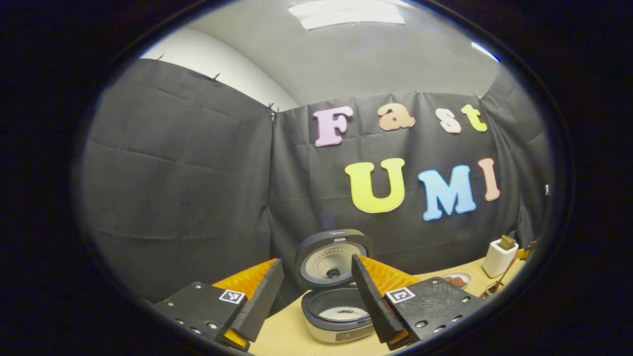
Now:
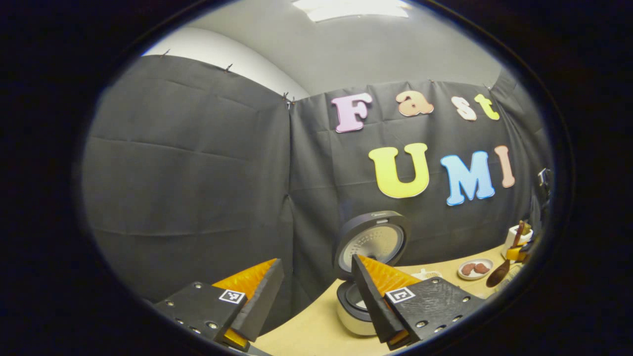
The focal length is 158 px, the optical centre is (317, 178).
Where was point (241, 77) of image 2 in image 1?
[227, 87]
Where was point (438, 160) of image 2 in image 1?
[415, 175]
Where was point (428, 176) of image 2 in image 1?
[404, 192]
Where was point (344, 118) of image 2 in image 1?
[324, 132]
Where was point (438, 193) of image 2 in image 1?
[414, 207]
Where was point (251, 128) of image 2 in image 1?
[233, 140]
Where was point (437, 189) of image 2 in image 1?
[413, 204]
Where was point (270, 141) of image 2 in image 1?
[251, 153]
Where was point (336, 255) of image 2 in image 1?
[297, 267]
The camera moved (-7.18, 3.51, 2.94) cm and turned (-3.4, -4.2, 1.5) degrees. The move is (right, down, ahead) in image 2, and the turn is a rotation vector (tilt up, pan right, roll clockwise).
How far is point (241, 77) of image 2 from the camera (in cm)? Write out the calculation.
In image 1: (227, 87)
Lens distortion: too large to triangulate
Estimated depth: about 85.0 cm
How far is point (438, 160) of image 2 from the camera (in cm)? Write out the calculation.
In image 1: (415, 175)
Lens distortion: too large to triangulate
Estimated depth: about 68.7 cm
